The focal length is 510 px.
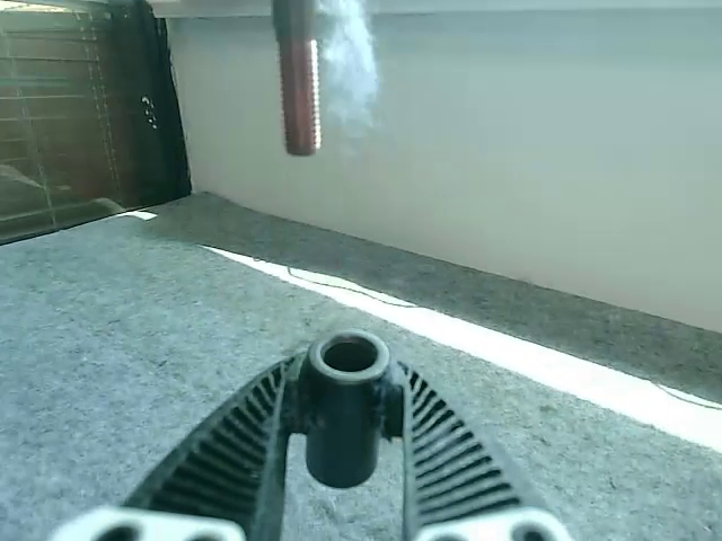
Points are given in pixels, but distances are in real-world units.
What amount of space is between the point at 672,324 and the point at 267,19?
0.524 meters

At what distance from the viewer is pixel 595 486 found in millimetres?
279

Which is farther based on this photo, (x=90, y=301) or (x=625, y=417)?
(x=90, y=301)

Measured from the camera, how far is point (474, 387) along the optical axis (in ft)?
1.173

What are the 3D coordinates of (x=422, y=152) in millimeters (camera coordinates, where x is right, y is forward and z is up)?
(50, 528, 123)

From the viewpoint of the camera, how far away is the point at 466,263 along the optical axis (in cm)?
54.4

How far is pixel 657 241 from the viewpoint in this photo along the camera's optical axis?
426mm

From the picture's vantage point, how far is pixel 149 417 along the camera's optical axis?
12.99 inches

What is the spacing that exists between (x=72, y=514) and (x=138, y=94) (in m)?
0.588

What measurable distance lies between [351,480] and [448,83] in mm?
433

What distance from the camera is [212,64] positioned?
0.667m

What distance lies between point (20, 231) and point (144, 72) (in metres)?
0.262

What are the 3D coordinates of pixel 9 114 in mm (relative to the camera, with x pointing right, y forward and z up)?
(-427, 594, 184)

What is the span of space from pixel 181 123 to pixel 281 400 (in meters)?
0.738

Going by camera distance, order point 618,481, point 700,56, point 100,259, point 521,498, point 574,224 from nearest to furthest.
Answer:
point 521,498, point 618,481, point 700,56, point 574,224, point 100,259

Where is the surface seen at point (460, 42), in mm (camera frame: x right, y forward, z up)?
(79, 462, 207)

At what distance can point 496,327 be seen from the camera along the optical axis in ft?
1.405

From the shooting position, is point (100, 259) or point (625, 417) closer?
point (625, 417)

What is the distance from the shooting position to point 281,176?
66.6 cm

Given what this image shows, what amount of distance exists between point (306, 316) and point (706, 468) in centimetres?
30.4

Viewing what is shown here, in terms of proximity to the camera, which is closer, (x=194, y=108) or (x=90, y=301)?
(x=90, y=301)

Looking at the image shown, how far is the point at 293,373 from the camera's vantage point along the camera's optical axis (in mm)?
118

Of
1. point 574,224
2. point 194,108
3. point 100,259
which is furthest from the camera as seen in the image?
point 194,108
